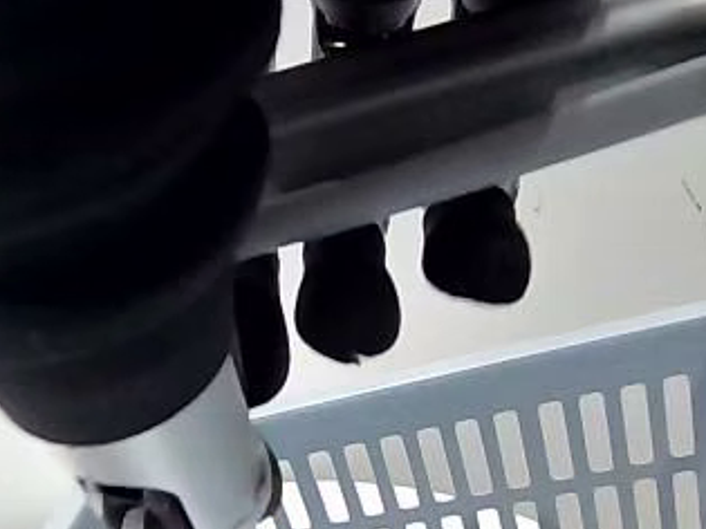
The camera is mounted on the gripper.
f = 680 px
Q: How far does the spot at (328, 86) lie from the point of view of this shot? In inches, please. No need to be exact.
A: About 3 inches.
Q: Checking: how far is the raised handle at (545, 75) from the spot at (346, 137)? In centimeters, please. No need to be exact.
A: About 2 centimeters.
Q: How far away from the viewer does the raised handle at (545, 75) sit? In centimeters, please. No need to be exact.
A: About 8 centimeters.
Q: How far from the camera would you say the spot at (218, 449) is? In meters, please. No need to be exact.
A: About 0.10 meters.
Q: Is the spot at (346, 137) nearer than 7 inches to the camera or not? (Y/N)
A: Y.
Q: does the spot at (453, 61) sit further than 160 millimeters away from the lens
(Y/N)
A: N.
